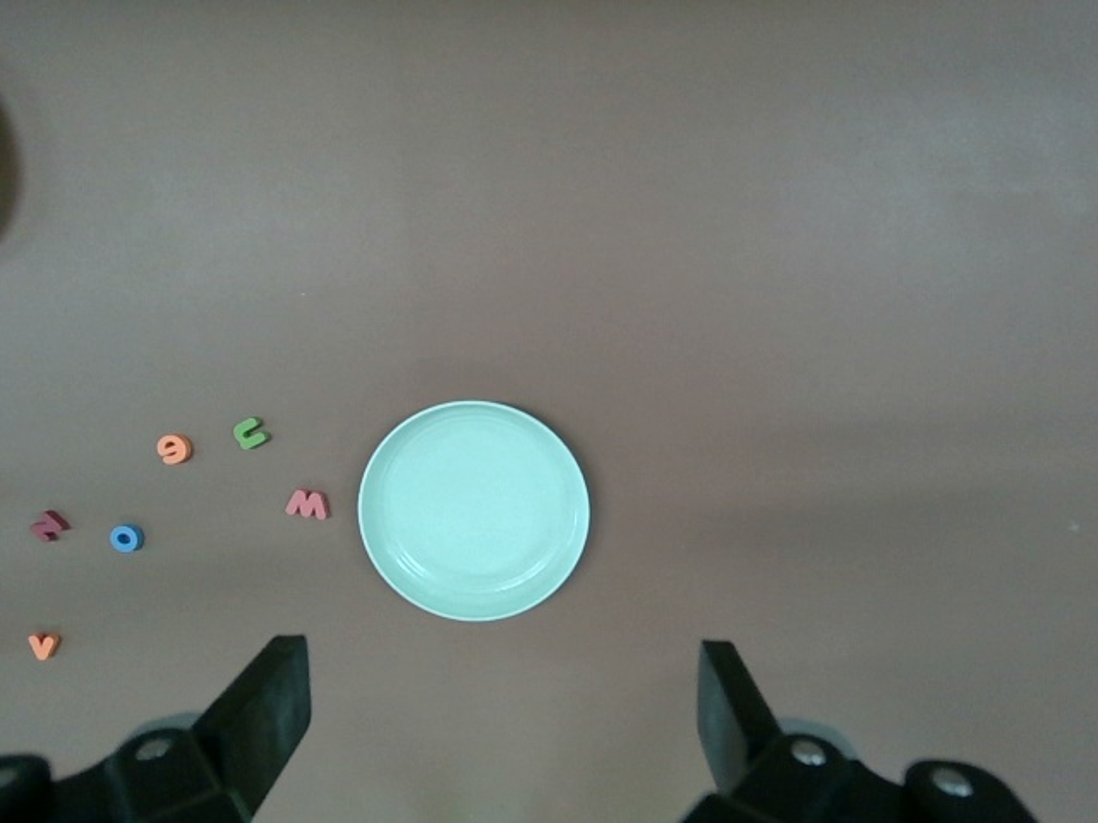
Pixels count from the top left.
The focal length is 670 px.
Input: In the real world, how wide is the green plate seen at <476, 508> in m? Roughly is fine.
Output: 0.20
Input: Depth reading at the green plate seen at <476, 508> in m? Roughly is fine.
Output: 0.59
